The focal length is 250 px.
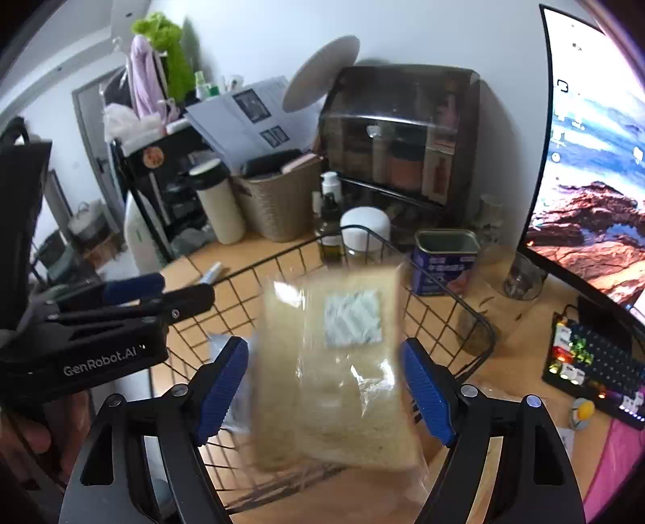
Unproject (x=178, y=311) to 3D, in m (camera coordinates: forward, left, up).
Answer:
(0.118, 0.078, -0.022)

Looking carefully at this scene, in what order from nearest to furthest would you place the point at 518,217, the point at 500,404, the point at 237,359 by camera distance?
the point at 500,404
the point at 237,359
the point at 518,217

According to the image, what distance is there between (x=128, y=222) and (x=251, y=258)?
30.0 cm

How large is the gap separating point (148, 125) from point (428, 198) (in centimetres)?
58.0

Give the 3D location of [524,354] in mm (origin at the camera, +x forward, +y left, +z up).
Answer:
(242, -279, -115)

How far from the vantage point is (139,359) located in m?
0.07

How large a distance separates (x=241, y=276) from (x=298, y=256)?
0.360 feet

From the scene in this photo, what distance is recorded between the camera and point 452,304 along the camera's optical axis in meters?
0.33

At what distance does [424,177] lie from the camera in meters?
0.31

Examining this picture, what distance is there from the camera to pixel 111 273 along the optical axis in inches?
70.56

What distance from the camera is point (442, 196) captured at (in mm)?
307

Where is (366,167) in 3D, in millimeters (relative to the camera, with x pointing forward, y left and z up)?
(375, -73, 167)

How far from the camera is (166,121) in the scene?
0.38 meters

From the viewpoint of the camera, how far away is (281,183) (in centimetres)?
40.1

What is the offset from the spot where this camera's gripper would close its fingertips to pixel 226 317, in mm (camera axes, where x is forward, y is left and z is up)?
(234, 150, -37)

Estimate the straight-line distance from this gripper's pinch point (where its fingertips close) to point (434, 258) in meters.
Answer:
0.23

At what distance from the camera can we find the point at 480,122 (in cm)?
30.4

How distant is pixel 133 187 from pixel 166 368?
13.91 inches

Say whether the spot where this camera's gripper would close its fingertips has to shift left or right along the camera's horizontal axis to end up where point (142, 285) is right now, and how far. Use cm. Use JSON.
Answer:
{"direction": "left", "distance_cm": 14.2}

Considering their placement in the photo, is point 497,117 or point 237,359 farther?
point 497,117

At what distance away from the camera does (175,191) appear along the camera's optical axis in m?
0.82

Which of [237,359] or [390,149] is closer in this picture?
[237,359]

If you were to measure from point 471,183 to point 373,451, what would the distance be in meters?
0.46

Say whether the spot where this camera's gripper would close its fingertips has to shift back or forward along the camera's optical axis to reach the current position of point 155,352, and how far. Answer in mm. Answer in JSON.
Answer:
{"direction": "back", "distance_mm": 50}

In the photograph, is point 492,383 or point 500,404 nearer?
point 500,404

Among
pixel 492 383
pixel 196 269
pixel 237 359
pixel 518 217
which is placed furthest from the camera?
pixel 196 269

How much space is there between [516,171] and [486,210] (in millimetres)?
98
